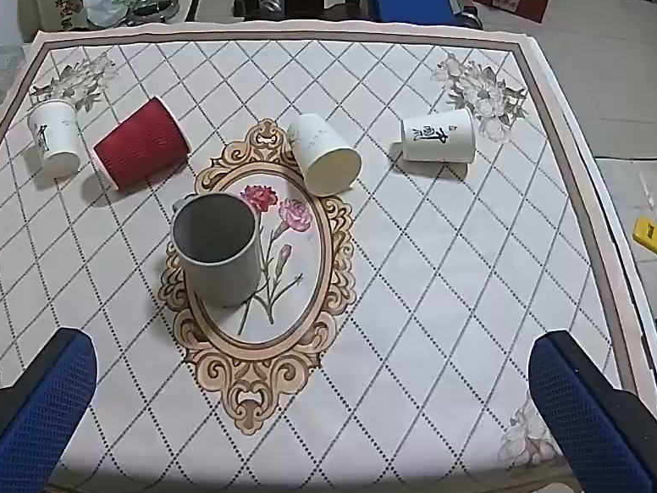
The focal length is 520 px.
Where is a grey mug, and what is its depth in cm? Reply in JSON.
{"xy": [213, 225], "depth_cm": 52.5}
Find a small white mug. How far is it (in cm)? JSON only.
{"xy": [331, 164], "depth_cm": 60.5}
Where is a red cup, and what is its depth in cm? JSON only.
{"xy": [147, 141], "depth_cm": 60.8}
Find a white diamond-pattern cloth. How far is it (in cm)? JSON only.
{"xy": [491, 257], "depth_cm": 58.5}
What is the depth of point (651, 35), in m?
2.230
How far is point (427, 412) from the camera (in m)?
0.471
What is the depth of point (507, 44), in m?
0.854
